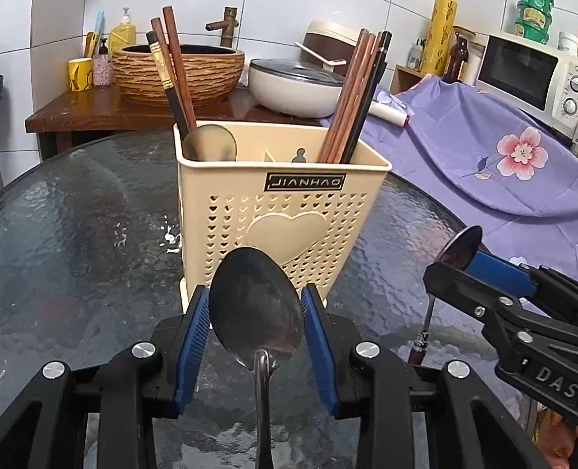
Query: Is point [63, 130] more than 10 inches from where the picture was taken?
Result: yes
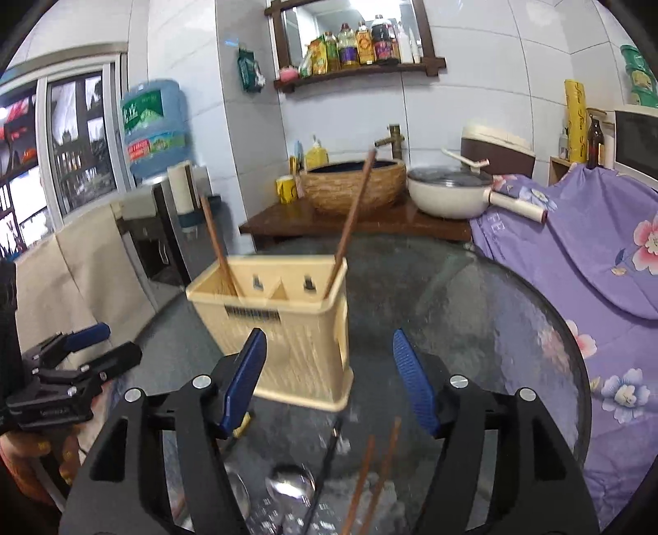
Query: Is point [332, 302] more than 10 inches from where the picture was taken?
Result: no
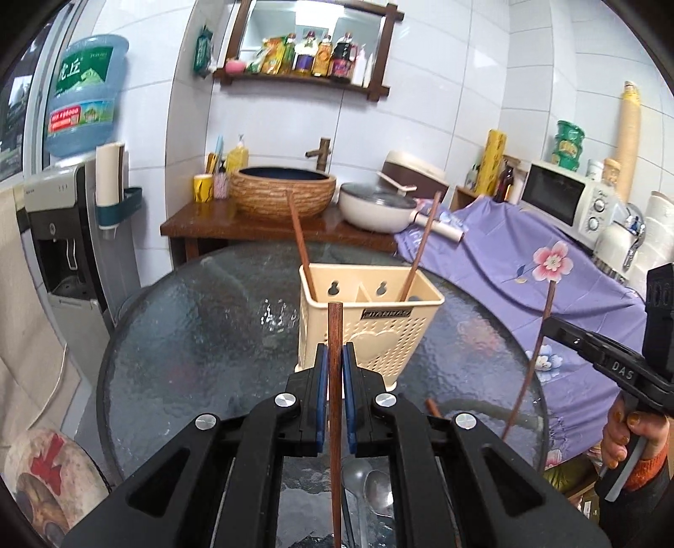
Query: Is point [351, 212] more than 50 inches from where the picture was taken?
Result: no
